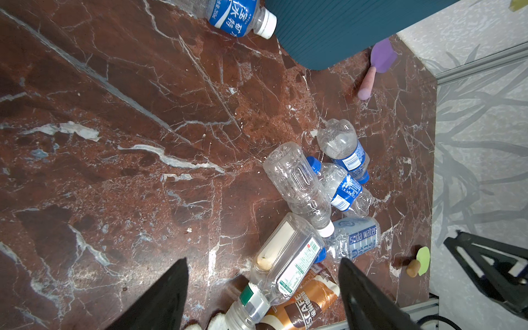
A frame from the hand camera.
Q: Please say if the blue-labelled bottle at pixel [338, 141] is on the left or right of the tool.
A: Right
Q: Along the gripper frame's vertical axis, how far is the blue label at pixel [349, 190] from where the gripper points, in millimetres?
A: Down by 103 millimetres
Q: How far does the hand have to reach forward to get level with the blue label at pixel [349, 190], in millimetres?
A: Around 217 millimetres
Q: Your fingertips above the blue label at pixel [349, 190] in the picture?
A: No
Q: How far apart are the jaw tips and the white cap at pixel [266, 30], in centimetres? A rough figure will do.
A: Around 29 centimetres
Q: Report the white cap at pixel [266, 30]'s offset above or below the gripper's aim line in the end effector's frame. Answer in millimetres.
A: Up by 130 millimetres
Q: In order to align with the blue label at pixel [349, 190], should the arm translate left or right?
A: Right
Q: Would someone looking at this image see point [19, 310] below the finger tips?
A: Yes
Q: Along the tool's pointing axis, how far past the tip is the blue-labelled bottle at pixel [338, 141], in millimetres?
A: Around 227 millimetres
